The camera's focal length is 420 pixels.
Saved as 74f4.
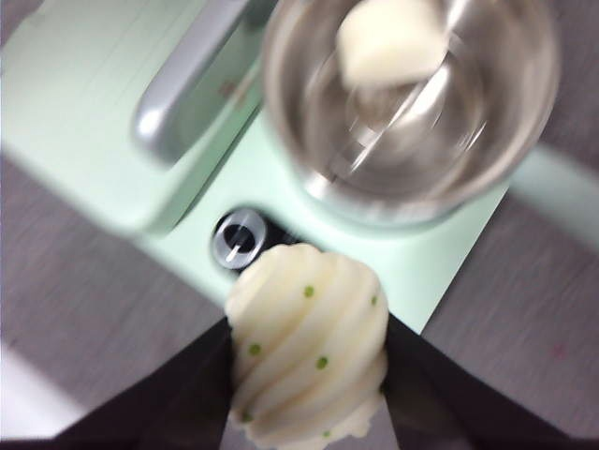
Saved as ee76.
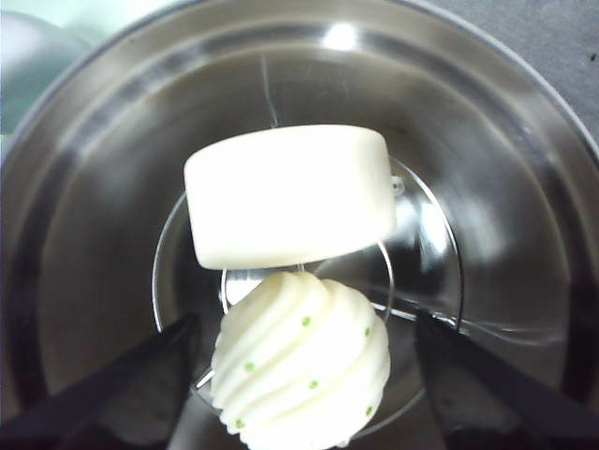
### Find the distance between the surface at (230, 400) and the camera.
12.0 cm

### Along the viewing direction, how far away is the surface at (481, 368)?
8.7 cm

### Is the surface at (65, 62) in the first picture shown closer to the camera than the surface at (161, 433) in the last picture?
No

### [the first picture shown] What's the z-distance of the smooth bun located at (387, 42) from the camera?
24.1 cm

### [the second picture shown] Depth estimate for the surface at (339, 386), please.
11.5 cm

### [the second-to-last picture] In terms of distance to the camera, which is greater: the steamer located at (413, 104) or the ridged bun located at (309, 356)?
The steamer

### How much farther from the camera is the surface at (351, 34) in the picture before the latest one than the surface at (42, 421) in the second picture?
17.9 cm

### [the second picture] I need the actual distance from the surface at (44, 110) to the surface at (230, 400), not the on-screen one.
8.7 cm

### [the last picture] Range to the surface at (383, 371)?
12.3 cm

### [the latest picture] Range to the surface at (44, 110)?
9.2 cm

